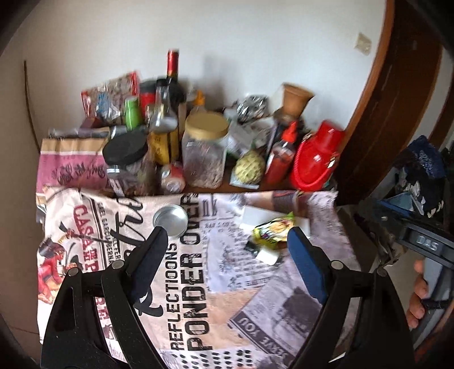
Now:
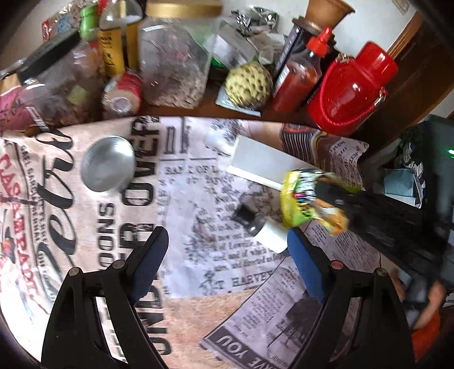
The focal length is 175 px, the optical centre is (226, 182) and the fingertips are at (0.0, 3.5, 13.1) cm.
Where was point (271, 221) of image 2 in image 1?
[265, 247]
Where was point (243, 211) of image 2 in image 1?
[249, 243]
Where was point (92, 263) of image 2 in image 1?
[162, 277]
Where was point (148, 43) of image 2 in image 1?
[189, 152]
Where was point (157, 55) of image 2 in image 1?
[195, 158]
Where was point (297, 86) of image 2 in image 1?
[280, 165]
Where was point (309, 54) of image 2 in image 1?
[285, 142]
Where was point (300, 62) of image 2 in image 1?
[280, 147]
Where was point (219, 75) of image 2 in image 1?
[231, 161]
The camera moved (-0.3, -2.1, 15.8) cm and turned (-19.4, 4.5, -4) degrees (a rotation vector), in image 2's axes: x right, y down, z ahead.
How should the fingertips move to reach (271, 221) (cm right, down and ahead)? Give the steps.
In image 1: (265, 247)
Lens distortion: too large to triangulate
Estimated depth ≈ 16.5 cm
Right of the camera ≈ 4.4 cm
Down from the camera ≈ 3.8 cm
From the fingertips = (right, down, depth) − fingertips = (4.4, 3.8, 16.5) − (0.0, 3.5, 13.1) = (4.4, 0.3, 3.4) cm
Would closing now pinch that exact spot? no
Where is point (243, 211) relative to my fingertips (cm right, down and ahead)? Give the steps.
In image 1: (249, 243)
Lens distortion: too large to triangulate
Estimated depth ≈ 17.0 cm
Right of the camera = (x − centre x) × depth ÷ focal length = (243 − 226) × 17.0 ÷ 175 = 1.7 cm
Down from the camera = (y − centre y) × depth ÷ focal length = (211 − 182) × 17.0 ÷ 175 = 2.8 cm
From the fingertips = (right, down, depth) − fingertips = (1.7, 2.8, 17.0) − (0.0, 3.5, 13.1) = (1.7, -0.7, 3.9) cm
Would closing now pinch that exact spot? no
